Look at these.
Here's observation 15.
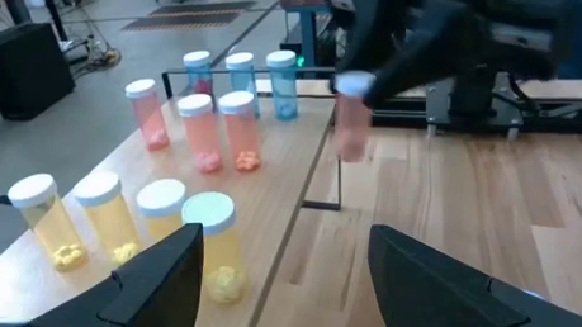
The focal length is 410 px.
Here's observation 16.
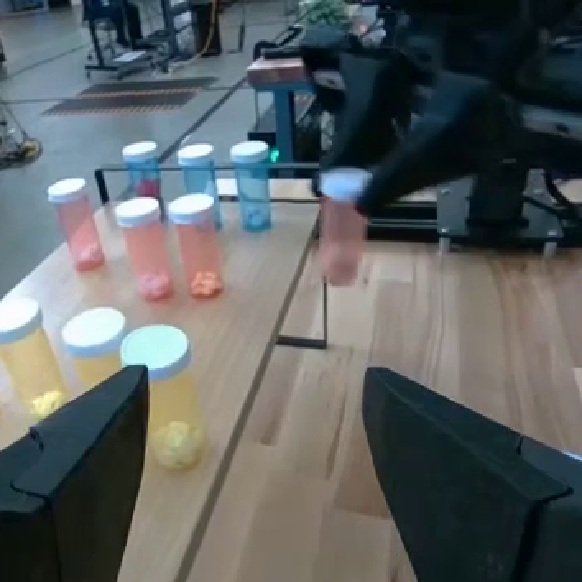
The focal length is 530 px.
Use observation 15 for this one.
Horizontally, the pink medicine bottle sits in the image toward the left.
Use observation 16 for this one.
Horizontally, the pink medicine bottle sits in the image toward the left.
